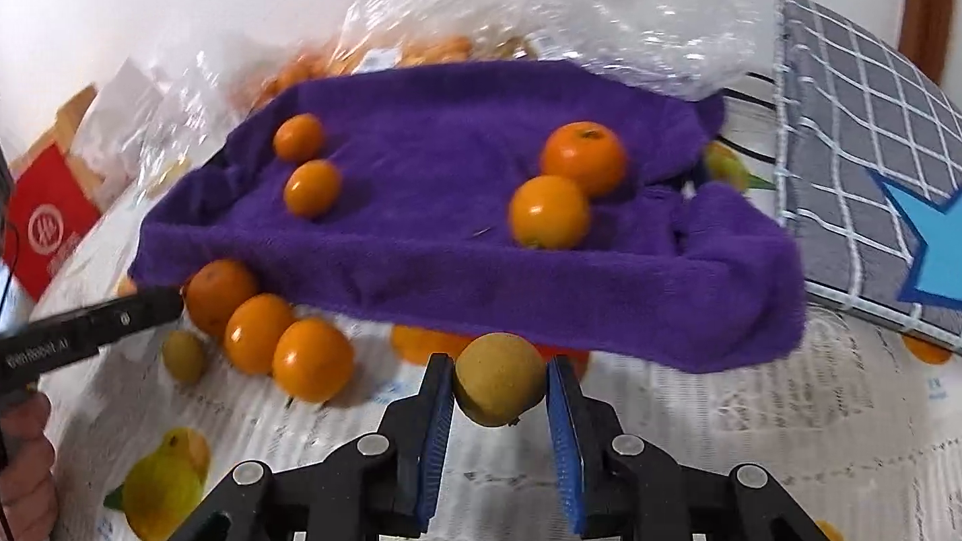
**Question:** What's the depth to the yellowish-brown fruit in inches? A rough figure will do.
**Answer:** 4

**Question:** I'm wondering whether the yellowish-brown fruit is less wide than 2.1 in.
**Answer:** Yes.

